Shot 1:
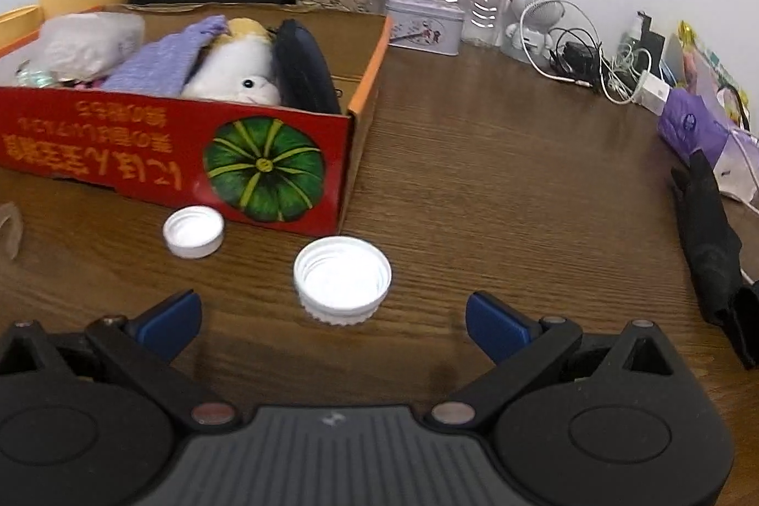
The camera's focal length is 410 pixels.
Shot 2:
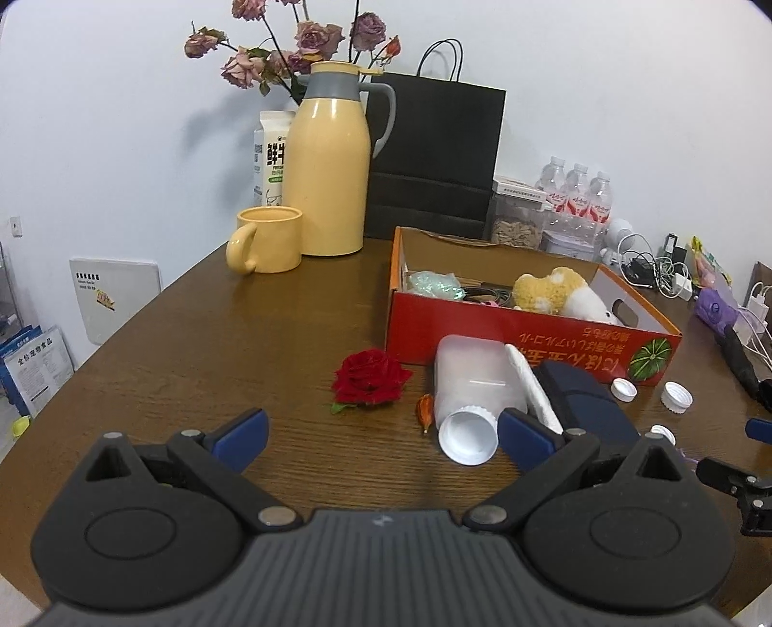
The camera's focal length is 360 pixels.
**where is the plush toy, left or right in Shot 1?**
left

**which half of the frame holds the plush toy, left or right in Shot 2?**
right

